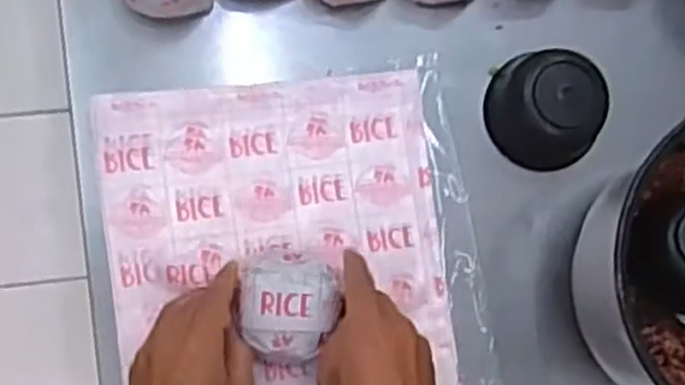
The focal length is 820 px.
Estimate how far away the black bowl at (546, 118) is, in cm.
63.1
